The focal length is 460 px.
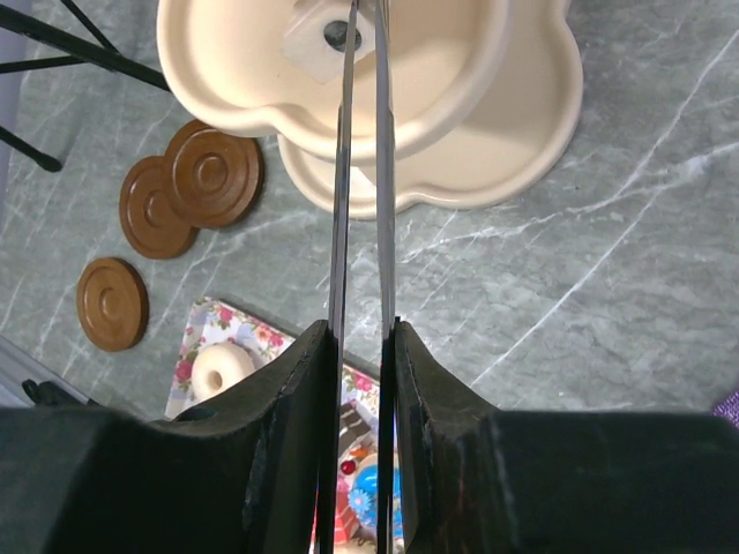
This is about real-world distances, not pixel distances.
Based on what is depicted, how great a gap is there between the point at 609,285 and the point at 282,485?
0.31 metres

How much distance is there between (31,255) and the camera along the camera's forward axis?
588 millimetres

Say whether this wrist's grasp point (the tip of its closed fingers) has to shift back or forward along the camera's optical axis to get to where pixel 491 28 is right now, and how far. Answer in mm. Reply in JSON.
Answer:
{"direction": "forward", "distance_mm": 54}

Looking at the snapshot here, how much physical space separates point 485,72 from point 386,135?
0.254 feet

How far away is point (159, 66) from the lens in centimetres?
48.0

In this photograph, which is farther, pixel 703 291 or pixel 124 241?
pixel 124 241

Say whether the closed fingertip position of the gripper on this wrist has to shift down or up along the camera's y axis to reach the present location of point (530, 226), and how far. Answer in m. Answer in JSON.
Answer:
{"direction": "up", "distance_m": 0.055}

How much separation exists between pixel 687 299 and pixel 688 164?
0.09m

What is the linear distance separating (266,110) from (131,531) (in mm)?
240

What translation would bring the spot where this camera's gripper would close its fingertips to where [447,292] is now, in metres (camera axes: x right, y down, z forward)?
(0.062, -0.004, 0.222)

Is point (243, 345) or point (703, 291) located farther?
point (243, 345)

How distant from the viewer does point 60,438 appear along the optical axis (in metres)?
0.03

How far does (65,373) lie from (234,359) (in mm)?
310

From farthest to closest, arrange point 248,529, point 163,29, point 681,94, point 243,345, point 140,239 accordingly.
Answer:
1. point 140,239
2. point 243,345
3. point 681,94
4. point 163,29
5. point 248,529

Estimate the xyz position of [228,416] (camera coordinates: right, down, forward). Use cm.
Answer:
(-2.5, 2.3, 7.5)

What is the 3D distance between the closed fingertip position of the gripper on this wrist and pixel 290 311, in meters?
0.29

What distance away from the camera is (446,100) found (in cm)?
21.1

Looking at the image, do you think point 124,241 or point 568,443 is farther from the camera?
point 124,241

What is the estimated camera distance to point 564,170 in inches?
13.05

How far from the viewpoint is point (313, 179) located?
40.3 centimetres

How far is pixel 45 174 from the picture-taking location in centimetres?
56.6

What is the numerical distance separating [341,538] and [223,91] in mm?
364

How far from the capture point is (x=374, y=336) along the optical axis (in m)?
0.40

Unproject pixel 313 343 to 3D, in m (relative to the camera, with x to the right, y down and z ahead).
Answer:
(-0.017, 0.018, 0.121)

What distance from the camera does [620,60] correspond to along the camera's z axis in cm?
31.3

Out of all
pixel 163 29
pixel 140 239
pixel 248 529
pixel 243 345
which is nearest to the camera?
pixel 248 529

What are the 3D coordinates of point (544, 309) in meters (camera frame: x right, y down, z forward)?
(0.126, 0.027, 0.343)
